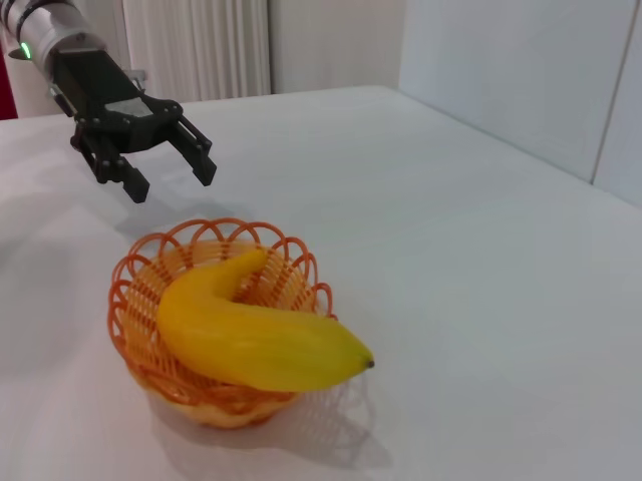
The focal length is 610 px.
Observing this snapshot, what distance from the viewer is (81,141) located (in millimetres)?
449

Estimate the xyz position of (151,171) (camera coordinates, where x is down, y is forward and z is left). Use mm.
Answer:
(-70, 611, 176)

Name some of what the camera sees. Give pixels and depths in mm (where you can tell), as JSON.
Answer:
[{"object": "yellow banana", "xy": [251, 342], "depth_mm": 265}, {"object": "orange wire basket", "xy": [135, 291]}]

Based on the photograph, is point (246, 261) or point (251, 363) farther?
point (246, 261)

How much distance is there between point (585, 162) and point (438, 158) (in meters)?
0.142

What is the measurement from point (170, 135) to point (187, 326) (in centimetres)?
23.7

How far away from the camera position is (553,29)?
60.5cm

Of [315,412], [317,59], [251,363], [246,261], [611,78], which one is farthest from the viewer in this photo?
[317,59]

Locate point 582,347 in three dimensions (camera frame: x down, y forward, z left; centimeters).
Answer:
(6.2, 36.0, -15.0)

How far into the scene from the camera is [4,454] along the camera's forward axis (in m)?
0.288

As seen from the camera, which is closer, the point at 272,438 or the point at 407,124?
the point at 272,438

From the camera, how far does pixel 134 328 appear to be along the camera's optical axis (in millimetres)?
330

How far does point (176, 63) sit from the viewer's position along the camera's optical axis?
170.0 cm

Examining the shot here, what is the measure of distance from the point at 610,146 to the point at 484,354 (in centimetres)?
30.8

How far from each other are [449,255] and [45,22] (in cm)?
37.7

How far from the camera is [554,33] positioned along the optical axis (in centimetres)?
60.5

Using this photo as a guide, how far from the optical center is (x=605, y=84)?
1.826 ft

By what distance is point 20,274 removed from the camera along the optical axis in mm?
434
